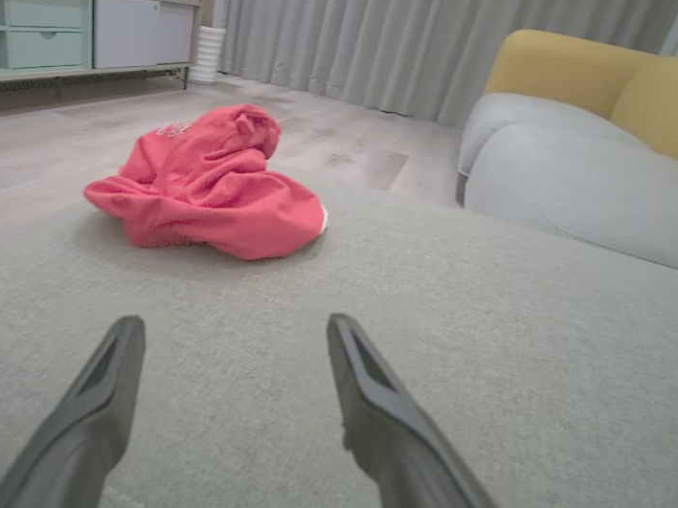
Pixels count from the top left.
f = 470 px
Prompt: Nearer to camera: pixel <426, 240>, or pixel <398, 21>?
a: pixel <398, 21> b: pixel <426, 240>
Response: b

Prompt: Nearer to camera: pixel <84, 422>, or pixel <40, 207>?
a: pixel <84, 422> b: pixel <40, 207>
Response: a

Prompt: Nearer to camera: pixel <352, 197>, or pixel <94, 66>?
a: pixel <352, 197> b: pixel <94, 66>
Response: a

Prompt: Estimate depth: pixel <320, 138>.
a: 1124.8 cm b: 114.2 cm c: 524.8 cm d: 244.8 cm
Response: d

